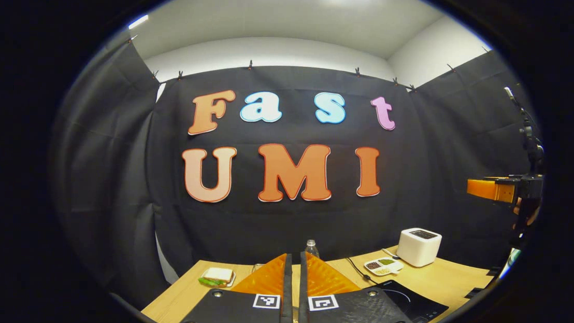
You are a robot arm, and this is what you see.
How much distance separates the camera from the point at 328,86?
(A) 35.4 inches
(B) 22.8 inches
A
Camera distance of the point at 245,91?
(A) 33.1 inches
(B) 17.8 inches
A
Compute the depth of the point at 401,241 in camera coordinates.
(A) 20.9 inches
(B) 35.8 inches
A
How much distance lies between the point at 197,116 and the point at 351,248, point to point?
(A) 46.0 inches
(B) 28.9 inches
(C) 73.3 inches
A
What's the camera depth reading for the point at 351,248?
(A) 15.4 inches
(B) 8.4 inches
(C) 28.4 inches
C
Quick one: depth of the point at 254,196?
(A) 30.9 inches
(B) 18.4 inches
A
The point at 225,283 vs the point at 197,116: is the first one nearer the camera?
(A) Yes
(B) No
A
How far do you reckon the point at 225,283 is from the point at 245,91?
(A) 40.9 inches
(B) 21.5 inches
A
